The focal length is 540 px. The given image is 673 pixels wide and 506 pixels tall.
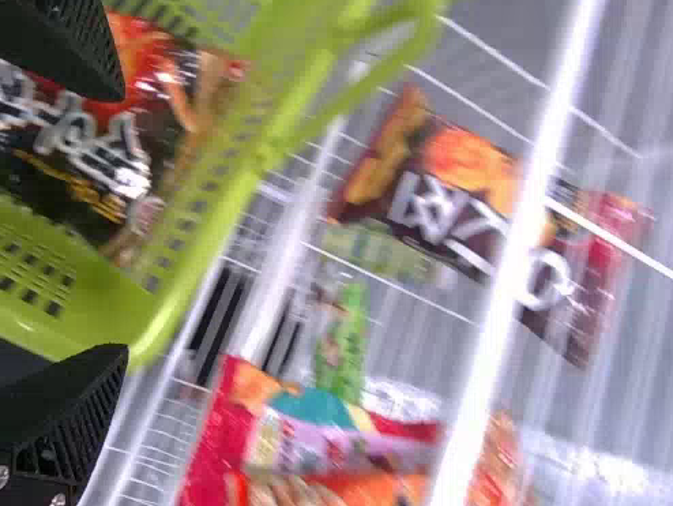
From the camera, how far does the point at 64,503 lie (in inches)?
4.75

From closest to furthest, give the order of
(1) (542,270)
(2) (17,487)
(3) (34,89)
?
(2) (17,487), (3) (34,89), (1) (542,270)

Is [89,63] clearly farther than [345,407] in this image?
No

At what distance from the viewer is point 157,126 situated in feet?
1.081

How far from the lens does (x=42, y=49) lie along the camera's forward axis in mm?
130

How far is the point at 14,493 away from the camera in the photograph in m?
0.104

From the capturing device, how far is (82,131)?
32.1cm

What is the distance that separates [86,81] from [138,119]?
0.191 metres

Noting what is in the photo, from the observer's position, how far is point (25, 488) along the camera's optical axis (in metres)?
0.107

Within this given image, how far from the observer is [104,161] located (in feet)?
1.069

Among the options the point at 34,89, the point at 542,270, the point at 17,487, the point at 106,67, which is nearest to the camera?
the point at 17,487

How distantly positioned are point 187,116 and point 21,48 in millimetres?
207

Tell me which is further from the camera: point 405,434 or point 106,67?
point 405,434

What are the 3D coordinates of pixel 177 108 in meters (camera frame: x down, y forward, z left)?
(-0.091, 0.332, 0.100)

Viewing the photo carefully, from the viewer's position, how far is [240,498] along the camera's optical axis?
0.340 metres

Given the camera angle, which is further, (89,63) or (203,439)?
(203,439)

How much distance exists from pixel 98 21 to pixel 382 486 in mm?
312

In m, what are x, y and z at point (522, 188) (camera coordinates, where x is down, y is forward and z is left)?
(-0.023, 0.190, -0.066)

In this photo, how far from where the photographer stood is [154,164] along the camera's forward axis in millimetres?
332

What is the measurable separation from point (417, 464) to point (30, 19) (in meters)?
0.372

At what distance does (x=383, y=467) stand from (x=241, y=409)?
0.362ft

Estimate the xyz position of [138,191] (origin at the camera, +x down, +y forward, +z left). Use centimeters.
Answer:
(-3.9, 33.3, 12.4)

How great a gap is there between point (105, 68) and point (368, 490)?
0.296m
